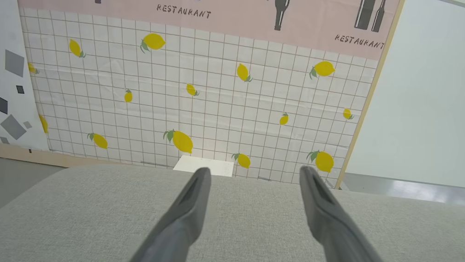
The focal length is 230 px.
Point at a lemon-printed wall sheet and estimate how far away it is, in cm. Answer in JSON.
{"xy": [169, 90], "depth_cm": 82.0}
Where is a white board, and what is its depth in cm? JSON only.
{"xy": [450, 133], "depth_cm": 106.4}
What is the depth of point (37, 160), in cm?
96.7
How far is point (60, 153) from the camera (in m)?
0.946
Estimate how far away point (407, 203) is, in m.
0.434
